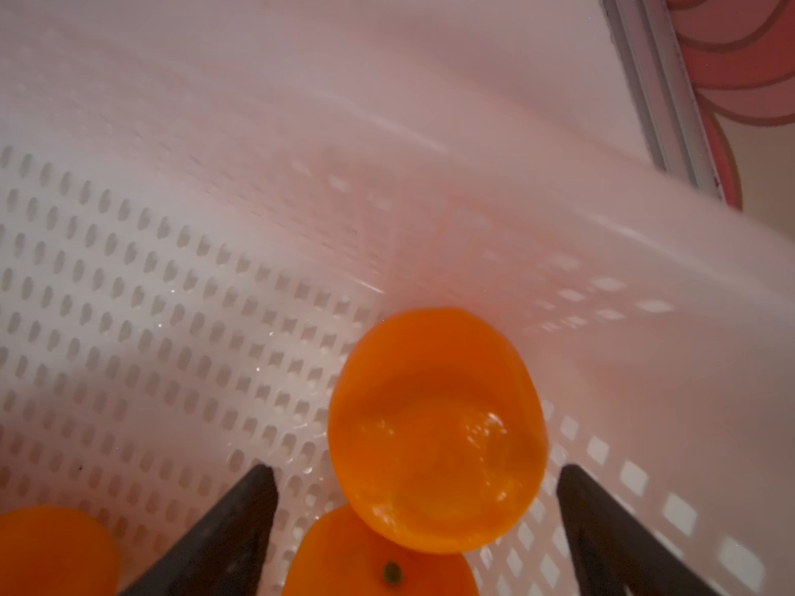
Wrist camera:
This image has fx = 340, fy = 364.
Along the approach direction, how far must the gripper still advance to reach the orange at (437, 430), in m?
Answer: 0.012 m.
